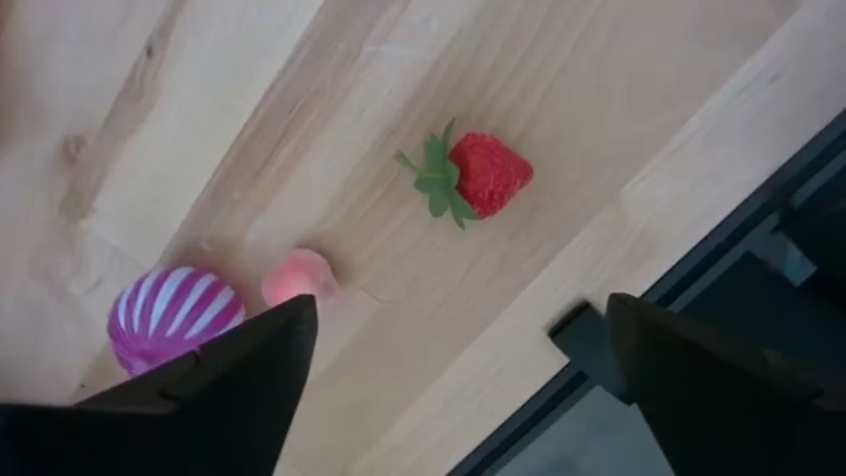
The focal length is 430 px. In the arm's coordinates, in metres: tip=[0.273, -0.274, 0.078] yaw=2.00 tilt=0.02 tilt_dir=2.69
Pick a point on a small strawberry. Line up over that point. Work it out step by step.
Small strawberry: at (473, 177)
Where the gripper would land: (447, 223)
Offset right in the picture ≈ 0.008 m
Offset up in the picture ≈ 0.025 m
Picture right, in the arm's axes = (cos(yaw), sin(yaw)) = (cos(2.00), sin(2.00)) = (-0.416, 0.909)
Picture up, in the arm's axes = (-sin(yaw), cos(yaw)) = (-0.909, -0.416)
Move = offset right × picture right + offset up × picture up = 0.008 × (-0.416, 0.909) + 0.025 × (-0.909, -0.416) = (-0.026, -0.003) m
Goal = tip + move = (0.273, -0.274) + (-0.026, -0.003) = (0.247, -0.277) m
Length of the move = √((-0.026)² + (-0.003)²) = 0.026 m
Lined up before the move (within 0.02 m)? 0.026 ≥ 0.02, so no
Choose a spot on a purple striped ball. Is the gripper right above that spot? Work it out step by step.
Purple striped ball: at (180, 306)
Where the gripper would land: (447, 223)
Offset right in the picture ≈ -0.107 m
Offset up in the picture ≈ -0.024 m
Picture right, in the arm's axes = (cos(yaw), sin(yaw)) = (cos(2.00), sin(2.00)) = (-0.416, 0.909)
Picture up, in the arm's axes = (-sin(yaw), cos(yaw)) = (-0.909, -0.416)
Move = offset right × picture right + offset up × picture up = -0.107 × (-0.416, 0.909) + (-0.024) × (-0.909, -0.416) = (0.066, -0.087) m
Goal = tip + move = (0.273, -0.274) + (0.066, -0.087) = (0.339, -0.361) m
Length of the move = √(0.066² + (-0.087)²) = 0.109 m
Lined up (within 0.02 m)? 0.109 ≥ 0.02, so no
